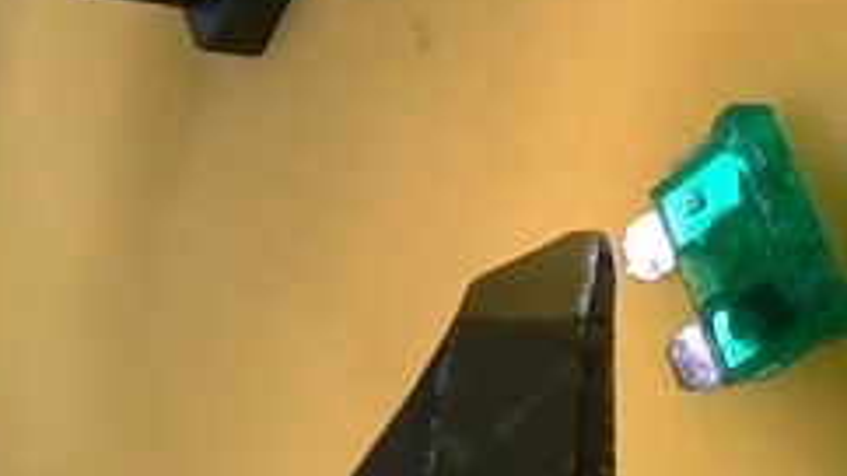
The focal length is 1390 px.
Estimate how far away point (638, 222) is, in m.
0.11
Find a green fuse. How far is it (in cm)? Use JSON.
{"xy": [750, 253], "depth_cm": 10.0}
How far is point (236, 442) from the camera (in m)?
0.17
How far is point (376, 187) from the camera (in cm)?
14.5
